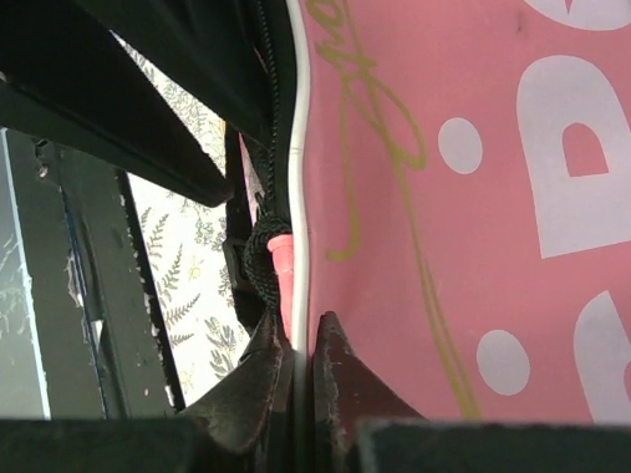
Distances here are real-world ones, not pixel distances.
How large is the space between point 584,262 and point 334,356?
0.127 m

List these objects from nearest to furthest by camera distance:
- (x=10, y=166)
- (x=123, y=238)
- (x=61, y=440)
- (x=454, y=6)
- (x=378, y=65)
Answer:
1. (x=61, y=440)
2. (x=378, y=65)
3. (x=454, y=6)
4. (x=123, y=238)
5. (x=10, y=166)

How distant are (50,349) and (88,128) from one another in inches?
14.77

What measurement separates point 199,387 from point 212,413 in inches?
11.78

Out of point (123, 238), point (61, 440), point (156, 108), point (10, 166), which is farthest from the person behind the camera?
point (10, 166)

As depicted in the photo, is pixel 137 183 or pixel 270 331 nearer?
pixel 270 331

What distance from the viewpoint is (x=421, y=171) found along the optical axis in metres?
0.172

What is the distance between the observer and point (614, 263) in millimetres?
198

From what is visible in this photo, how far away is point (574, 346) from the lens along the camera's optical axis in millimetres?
181

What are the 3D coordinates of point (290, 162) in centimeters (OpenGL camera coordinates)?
(-0.6, 1.6, -12.0)

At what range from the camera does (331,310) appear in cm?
12.7

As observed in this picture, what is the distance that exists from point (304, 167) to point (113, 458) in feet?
0.312

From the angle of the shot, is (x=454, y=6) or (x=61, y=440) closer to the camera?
(x=61, y=440)

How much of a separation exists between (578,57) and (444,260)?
0.115 metres

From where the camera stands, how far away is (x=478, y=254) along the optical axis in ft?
0.571

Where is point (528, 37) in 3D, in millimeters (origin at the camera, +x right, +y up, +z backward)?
(82, 76, -210)

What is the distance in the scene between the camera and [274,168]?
0.122 meters

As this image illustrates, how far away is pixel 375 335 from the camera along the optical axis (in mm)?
141

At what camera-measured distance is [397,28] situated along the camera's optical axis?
0.183m

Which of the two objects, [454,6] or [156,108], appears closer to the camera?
[156,108]

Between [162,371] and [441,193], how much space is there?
275 mm

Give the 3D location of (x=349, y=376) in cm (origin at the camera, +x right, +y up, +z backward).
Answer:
(0.6, -2.5, -9.5)

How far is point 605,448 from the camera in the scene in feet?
0.106
